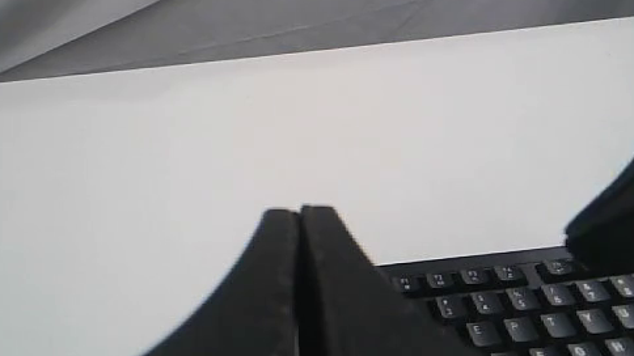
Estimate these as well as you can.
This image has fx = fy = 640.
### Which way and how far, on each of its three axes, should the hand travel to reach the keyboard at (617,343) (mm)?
158 millimeters to the right; 149 millimeters down; 159 millimeters forward

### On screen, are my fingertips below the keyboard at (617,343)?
no

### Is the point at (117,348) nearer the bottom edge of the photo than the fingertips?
yes

